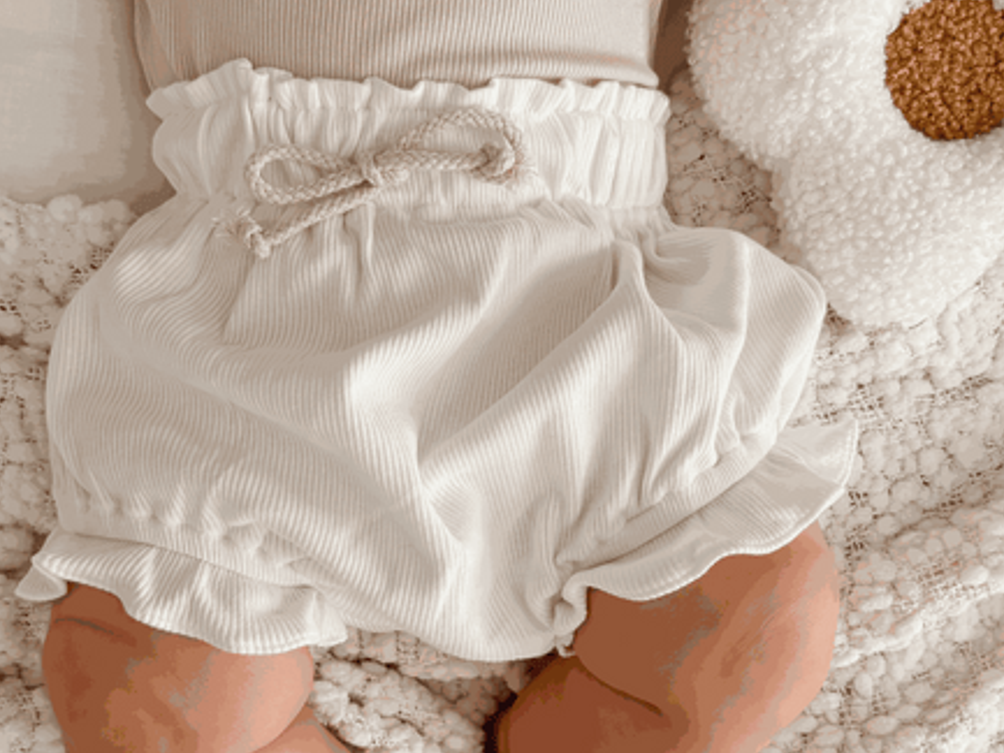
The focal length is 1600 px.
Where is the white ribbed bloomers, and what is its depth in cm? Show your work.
Location: (420, 374)
Edge pixels: (52, 395), (810, 353)
Apparent span = √((810 − 52)² + (395 − 353)²) = 759 px
True span ≈ 23.6 cm
Distance from the camera = focal length × true span ÷ apparent span = 1600 × 23.6 ÷ 759 = 49.7 cm
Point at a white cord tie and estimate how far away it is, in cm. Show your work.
Location: (367, 174)
Edge pixels: (214, 221), (522, 135)
Apparent span = √((522 − 214)² + (221 − 135)²) = 320 px
True span ≈ 9.9 cm
Distance from the camera = focal length × true span ÷ apparent span = 1600 × 9.9 ÷ 320 = 49.5 cm
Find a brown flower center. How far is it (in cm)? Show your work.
Location: (956, 68)
Edge pixels: (926, 135), (984, 1)
Apparent span = √((984 − 926)² + (135 − 1)²) = 146 px
True span ≈ 5.0 cm
Distance from the camera = focal length × true span ÷ apparent span = 1600 × 5.0 ÷ 146 = 54.8 cm
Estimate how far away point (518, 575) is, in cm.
51.2
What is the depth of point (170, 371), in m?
0.499
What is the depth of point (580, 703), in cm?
53.0
